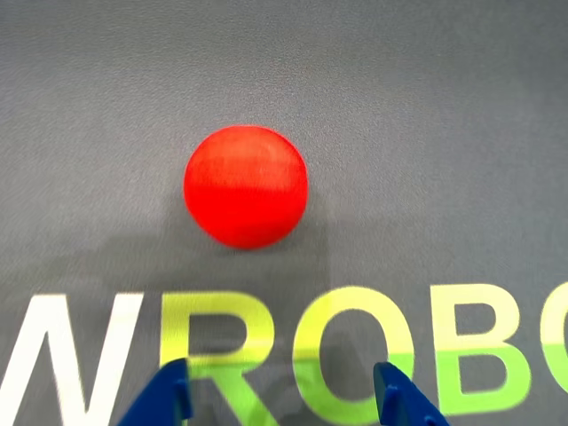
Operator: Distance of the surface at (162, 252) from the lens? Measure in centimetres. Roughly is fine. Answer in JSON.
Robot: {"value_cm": 11}
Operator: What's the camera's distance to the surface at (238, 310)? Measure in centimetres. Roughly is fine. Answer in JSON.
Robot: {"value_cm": 11}
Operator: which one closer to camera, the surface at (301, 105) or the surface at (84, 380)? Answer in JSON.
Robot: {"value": "surface at (84, 380)"}
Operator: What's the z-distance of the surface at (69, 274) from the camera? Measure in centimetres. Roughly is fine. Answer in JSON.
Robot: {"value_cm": 11}
